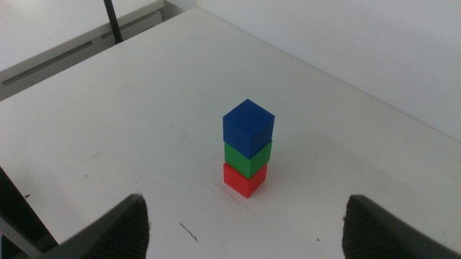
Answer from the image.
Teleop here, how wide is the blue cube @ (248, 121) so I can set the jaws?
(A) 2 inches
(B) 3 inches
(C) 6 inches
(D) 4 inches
B

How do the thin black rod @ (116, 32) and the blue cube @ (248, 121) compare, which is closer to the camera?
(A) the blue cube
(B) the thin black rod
A

